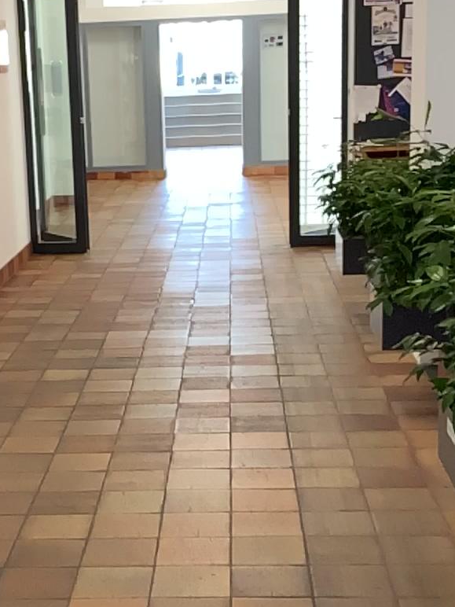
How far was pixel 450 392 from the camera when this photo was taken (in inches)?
150

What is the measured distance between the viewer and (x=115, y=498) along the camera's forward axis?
15.4 ft

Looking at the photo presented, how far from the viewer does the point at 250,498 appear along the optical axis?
4.65m

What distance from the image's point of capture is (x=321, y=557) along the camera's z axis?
4.11 metres
